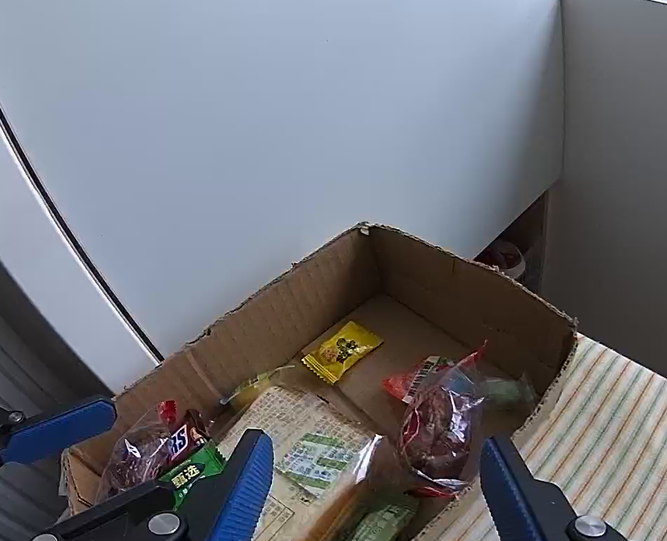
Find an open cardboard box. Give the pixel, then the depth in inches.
x=462, y=281, 9.7 inches
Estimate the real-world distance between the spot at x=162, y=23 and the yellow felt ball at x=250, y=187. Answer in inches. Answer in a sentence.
I can't answer that: there isn't a yellow felt ball in the photo.
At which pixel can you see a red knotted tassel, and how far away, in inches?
I don't see a red knotted tassel.
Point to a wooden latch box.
I'd need a view that shows the wooden latch box, and this one doesn't.
